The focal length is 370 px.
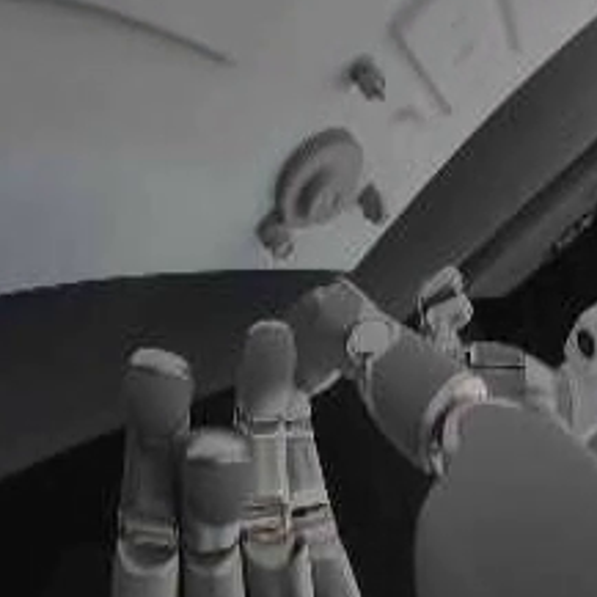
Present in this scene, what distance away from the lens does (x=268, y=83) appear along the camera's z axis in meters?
0.171

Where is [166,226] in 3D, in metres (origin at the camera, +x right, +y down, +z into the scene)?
(-0.071, -0.033, 0.200)

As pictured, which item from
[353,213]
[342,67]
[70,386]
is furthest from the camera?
[353,213]

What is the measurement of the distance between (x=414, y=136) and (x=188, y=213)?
0.560 ft

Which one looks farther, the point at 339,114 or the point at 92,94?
the point at 339,114

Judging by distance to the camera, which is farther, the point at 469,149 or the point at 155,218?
the point at 469,149

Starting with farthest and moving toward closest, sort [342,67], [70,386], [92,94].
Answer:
[70,386] > [342,67] > [92,94]

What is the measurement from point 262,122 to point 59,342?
0.151 metres

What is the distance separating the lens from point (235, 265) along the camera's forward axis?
26.5 centimetres

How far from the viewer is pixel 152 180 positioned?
0.173 m

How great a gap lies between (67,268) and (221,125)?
0.299 ft

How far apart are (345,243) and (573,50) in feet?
0.878

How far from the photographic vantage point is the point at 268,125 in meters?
0.191

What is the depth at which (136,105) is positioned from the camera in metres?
0.140

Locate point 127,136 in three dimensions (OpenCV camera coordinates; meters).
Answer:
(-0.070, -0.056, 0.147)

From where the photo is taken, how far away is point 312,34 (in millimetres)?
161

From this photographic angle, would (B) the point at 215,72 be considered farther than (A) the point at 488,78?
No

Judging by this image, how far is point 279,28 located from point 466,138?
232 millimetres

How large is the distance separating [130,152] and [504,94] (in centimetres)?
28.9

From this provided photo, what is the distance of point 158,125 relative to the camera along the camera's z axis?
15.3 centimetres

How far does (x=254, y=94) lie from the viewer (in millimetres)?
172

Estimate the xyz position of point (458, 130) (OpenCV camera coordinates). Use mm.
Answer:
(128, -122, 296)

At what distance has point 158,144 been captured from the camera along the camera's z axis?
160mm
